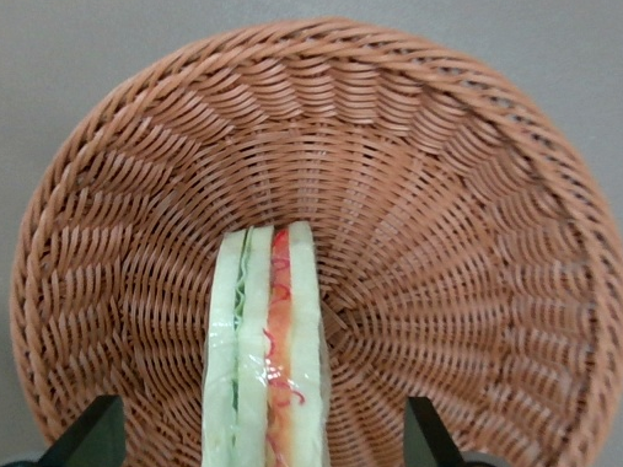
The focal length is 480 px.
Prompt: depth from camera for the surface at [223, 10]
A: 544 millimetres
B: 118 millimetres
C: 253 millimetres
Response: C: 253 millimetres

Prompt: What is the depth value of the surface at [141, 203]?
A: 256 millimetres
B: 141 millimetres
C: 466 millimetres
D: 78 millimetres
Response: A: 256 millimetres

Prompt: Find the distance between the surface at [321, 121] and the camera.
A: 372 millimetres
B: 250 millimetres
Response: B: 250 millimetres

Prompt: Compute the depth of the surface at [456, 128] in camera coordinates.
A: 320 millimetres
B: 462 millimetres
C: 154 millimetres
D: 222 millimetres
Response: D: 222 millimetres

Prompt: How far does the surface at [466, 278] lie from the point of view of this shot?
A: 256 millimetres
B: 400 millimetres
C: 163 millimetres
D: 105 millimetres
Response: A: 256 millimetres

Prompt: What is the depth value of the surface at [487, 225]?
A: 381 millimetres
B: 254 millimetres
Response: B: 254 millimetres

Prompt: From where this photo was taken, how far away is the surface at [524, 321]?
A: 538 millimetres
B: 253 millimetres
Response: B: 253 millimetres

